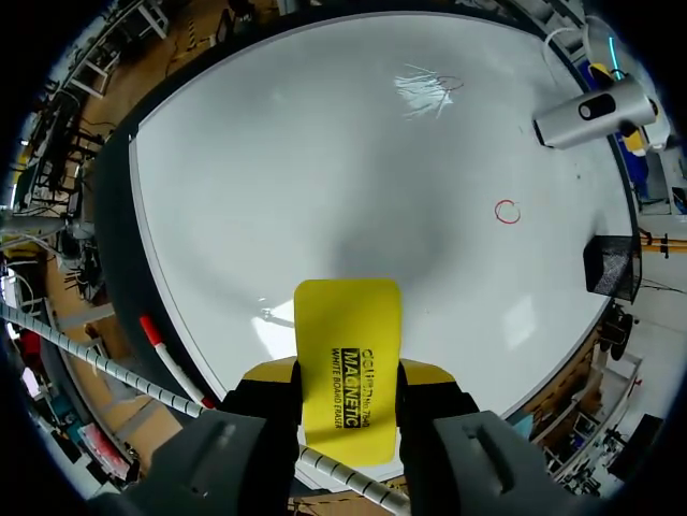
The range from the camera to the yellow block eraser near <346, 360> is 3.6 inches.
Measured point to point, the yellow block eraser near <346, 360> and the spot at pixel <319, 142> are 6.7 inches apart.
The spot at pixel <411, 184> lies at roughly 7.1 inches from the camera.
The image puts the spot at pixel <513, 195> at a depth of 7.3 inches.
